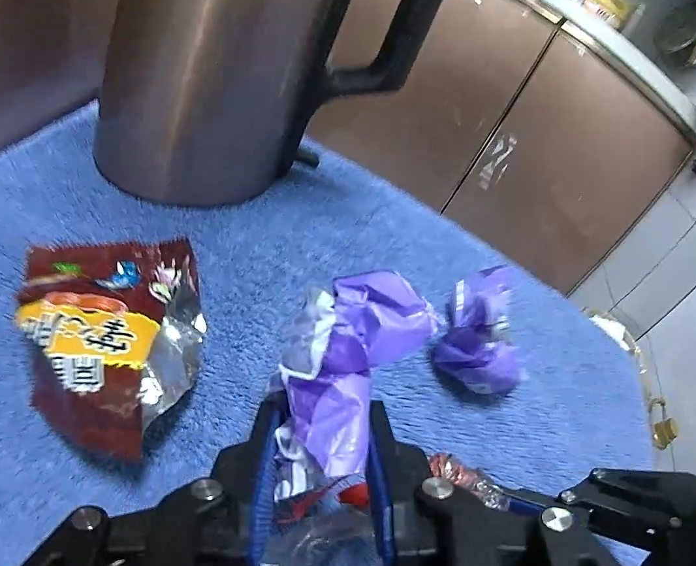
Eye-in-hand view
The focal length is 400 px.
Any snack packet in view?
yes

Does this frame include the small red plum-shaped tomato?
no

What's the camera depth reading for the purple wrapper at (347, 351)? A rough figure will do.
about 11 cm

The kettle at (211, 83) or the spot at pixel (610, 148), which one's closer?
the kettle at (211, 83)

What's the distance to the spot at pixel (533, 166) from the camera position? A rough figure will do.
about 88 cm

